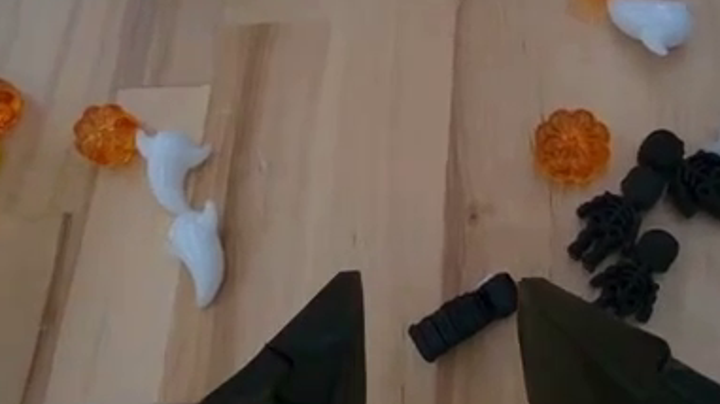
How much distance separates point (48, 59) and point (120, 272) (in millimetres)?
104

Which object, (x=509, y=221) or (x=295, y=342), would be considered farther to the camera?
(x=509, y=221)

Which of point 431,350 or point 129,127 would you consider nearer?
point 431,350

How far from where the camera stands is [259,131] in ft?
0.74

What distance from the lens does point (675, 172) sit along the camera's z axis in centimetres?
16.9

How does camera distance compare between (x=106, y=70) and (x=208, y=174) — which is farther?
(x=106, y=70)

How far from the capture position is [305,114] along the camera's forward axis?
221 mm

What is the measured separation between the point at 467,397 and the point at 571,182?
7.2 centimetres

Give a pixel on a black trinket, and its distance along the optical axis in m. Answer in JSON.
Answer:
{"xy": [463, 314], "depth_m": 0.175}

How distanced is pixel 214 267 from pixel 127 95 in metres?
0.09

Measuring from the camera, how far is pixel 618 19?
0.622 feet

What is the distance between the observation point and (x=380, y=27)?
222 millimetres

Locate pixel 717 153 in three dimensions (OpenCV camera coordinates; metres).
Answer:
(0.103, -0.014, 0.167)

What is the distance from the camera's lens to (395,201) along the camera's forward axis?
20.2 centimetres

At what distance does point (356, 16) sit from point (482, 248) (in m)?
0.10

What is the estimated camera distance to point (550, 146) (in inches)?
7.27

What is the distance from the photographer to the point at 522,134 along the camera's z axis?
19.5 cm

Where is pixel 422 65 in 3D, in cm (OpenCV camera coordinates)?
(2.2, -4.8, 21.3)
